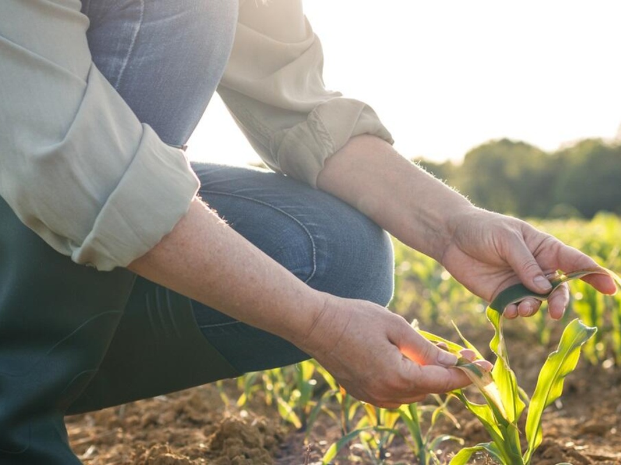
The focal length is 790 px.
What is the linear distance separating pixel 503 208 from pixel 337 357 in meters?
45.6

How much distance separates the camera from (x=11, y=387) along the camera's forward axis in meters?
1.11

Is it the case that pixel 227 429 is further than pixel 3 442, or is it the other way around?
pixel 227 429

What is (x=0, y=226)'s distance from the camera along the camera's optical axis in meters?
1.10

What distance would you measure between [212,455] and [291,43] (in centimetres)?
84

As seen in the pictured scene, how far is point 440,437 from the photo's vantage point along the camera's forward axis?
145 cm

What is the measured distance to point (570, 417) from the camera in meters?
2.19

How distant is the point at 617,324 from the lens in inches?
96.0

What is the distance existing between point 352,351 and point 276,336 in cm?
39

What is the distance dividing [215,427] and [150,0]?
1054mm

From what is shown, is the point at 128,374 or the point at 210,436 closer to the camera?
the point at 128,374

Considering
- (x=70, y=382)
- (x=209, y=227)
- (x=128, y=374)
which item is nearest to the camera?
(x=209, y=227)

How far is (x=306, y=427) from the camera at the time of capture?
6.59 feet

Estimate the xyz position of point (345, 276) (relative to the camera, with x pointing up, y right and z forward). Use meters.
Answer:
(-0.08, 0.07, 1.47)

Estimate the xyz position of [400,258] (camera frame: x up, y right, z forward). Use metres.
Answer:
(-0.19, 0.67, 5.84)

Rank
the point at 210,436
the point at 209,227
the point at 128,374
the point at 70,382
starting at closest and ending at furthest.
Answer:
the point at 209,227, the point at 70,382, the point at 128,374, the point at 210,436

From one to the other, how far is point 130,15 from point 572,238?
582cm

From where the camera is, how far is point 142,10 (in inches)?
46.3

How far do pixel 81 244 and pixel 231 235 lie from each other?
18cm

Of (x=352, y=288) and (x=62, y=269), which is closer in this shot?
(x=62, y=269)

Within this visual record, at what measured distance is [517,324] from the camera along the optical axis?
353cm

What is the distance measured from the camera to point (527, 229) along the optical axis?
1.31 metres

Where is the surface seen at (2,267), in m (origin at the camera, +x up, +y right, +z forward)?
(-0.05, -0.41, 1.10)
